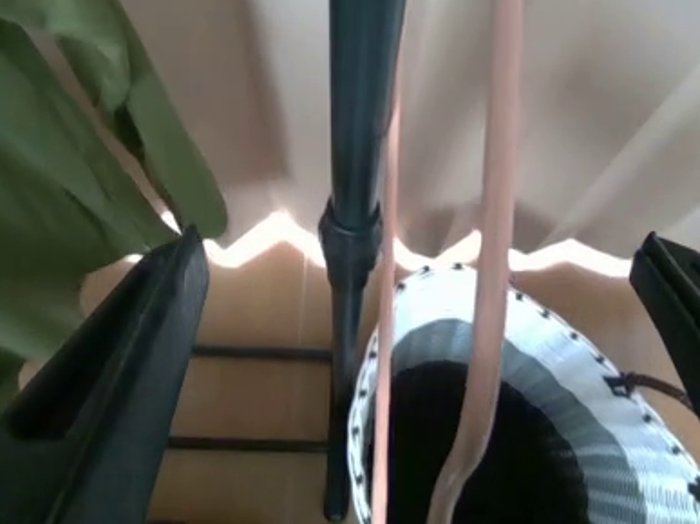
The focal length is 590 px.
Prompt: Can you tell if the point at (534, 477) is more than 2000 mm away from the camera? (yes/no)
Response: no

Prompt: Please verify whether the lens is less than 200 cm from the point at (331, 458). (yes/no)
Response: yes

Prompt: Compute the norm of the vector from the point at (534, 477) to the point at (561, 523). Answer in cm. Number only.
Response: 7.8

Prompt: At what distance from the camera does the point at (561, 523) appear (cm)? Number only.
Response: 89.5

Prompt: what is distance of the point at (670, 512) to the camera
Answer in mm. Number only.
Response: 677

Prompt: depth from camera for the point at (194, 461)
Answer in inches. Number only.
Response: 38.1

